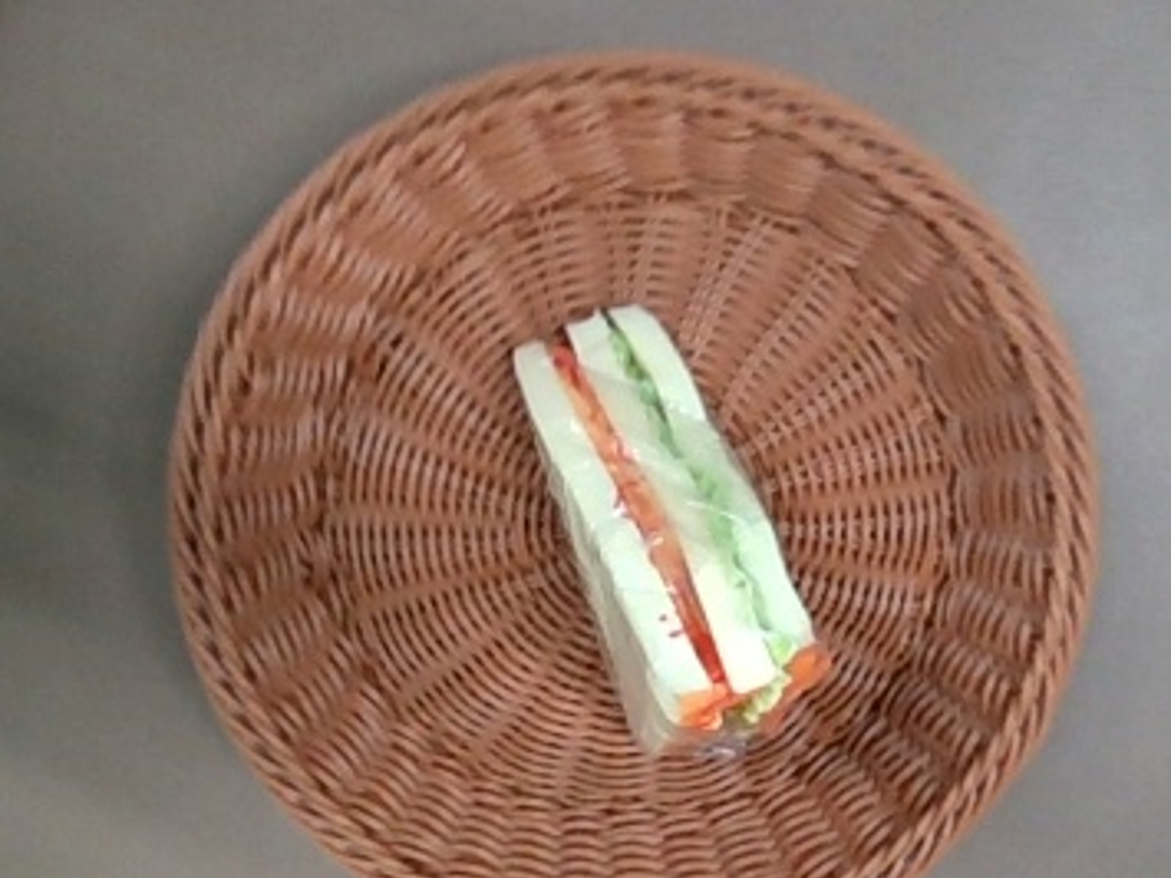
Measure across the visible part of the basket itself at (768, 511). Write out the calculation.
Actual size ≈ 28.8 cm
Edges: (173, 511), (1093, 511)
Size in the image = 1093 - 173 = 920 px
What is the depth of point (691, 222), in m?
0.423
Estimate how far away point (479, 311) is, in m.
0.429
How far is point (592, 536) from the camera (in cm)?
36.5
